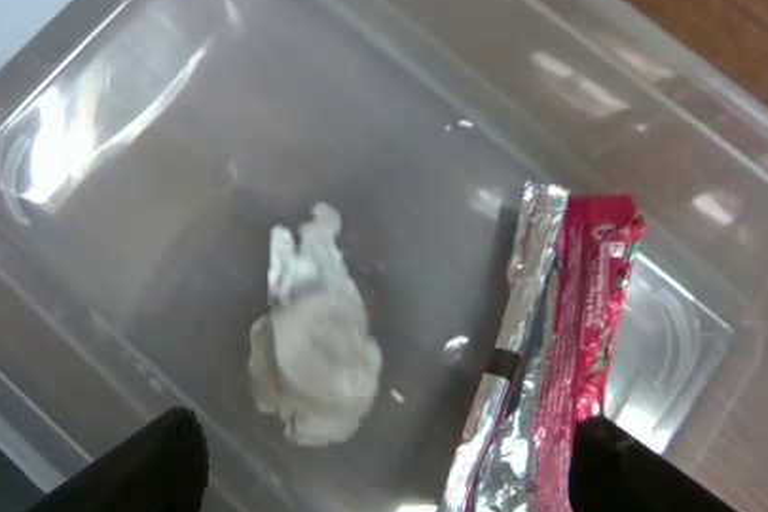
- In this gripper-camera shot, is the tub located at (12, 165) positioned more than 4 inches from the fingertips, measured point to point? Yes or no?
- Yes
- Pretend the robot grabs the red snack wrapper located at (579, 357) and brings it to the tub located at (12, 165). Does the gripper carry it left or right in the frame?
- Left
- From what you can see on screen, is the tub located at (12, 165) up or down from the red snack wrapper located at (579, 357)?
- Up
